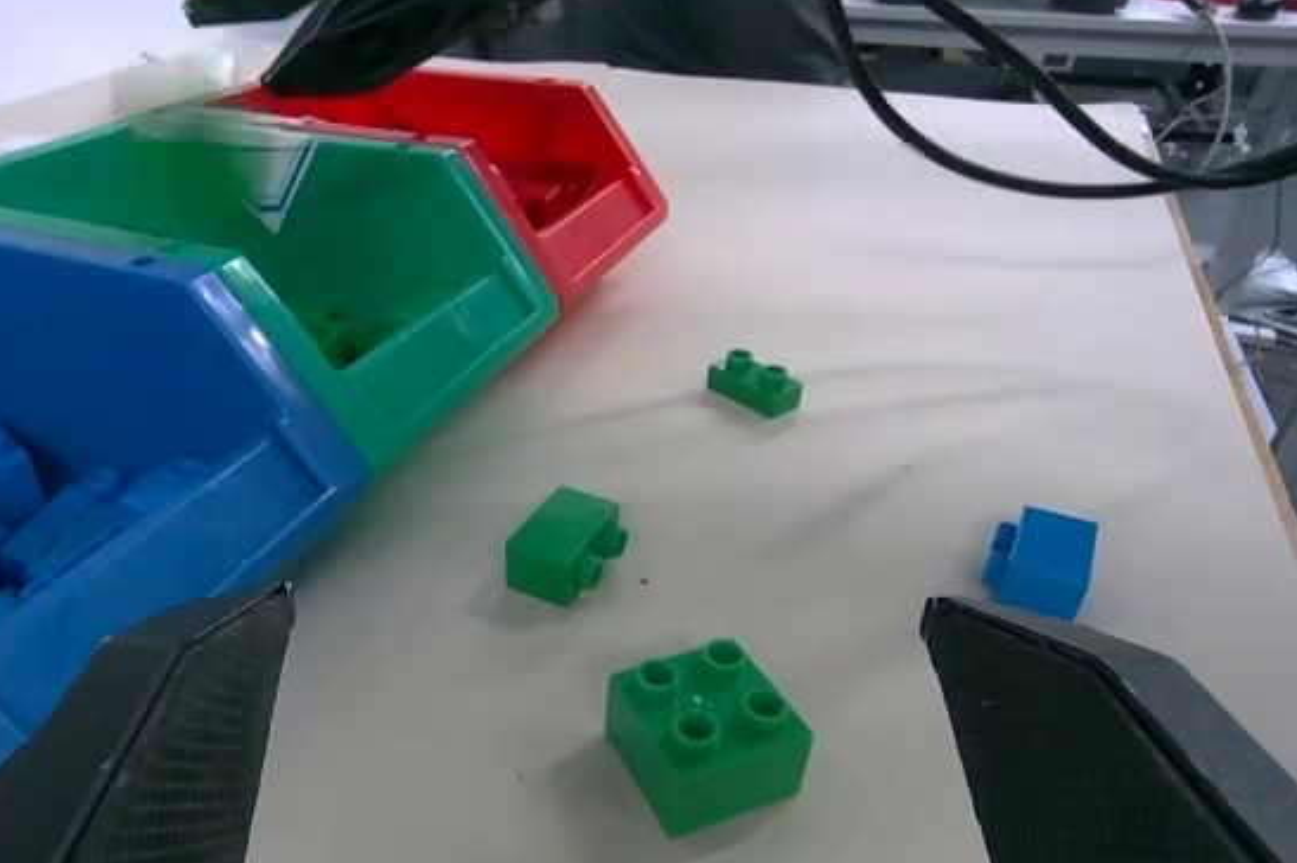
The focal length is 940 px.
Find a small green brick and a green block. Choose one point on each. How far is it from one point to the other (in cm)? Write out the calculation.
Small green brick: pixel (769, 392), depth ~ 31.6 cm
Green block: pixel (712, 743), depth ~ 17.8 cm
Gap in the image plane ~ 10.2 cm
Depth gap = 31.6 - 17.8 = 13.8 cm
Straight-line distance = sqrt(gap in the image plane**2 + depth gap**2) = sqrt(10.2**2 + 13.8**2) = 17.2 cm
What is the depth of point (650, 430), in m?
0.313
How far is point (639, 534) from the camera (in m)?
0.269
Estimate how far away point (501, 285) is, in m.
0.306
